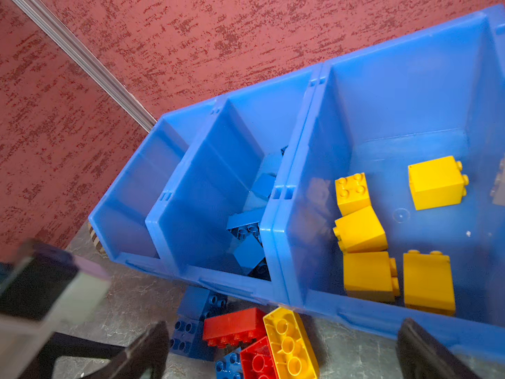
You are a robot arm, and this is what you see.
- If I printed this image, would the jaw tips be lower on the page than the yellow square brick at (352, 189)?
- Yes.
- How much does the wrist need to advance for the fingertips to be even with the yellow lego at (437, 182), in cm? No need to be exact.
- Around 14 cm forward.
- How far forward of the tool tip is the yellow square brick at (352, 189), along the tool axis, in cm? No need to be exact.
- I'd say 16 cm.
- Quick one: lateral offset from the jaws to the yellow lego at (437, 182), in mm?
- Probably 145 mm right.
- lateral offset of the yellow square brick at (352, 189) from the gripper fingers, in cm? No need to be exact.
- Around 7 cm right.
